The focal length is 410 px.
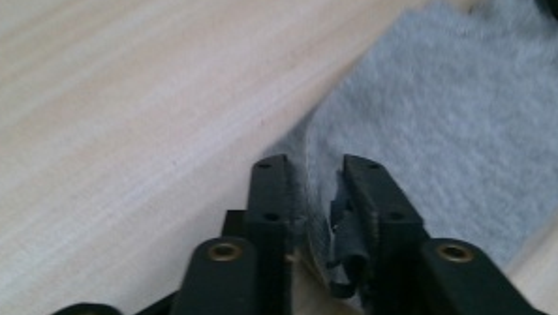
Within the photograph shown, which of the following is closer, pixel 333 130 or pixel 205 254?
pixel 205 254

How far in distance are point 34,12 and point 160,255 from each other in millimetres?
114

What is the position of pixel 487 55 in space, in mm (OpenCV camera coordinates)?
(85, -42, 167)

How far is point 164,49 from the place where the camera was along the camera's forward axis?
0.160 meters

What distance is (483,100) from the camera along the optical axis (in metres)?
0.155

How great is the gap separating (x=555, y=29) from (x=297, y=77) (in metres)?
0.112

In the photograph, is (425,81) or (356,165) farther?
(425,81)

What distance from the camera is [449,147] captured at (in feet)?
0.456

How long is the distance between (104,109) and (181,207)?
0.155ft

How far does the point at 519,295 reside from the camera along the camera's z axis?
60 millimetres

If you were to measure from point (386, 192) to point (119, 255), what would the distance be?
0.266ft

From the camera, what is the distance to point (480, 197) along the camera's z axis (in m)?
0.128

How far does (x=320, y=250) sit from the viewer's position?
98 millimetres

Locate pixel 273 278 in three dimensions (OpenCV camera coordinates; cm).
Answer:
(-0.1, 2.3, 7.7)

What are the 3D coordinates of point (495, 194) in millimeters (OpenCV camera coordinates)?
(69, 12, 130)

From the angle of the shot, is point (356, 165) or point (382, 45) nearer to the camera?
point (356, 165)

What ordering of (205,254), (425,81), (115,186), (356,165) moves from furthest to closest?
(425,81), (115,186), (356,165), (205,254)

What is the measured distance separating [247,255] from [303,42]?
0.393 ft

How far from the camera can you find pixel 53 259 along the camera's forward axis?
118mm

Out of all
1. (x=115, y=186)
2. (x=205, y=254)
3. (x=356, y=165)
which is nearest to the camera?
(x=205, y=254)

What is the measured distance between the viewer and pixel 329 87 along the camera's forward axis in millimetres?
160

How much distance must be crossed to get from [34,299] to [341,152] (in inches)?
3.89

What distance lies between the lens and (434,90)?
0.153 m
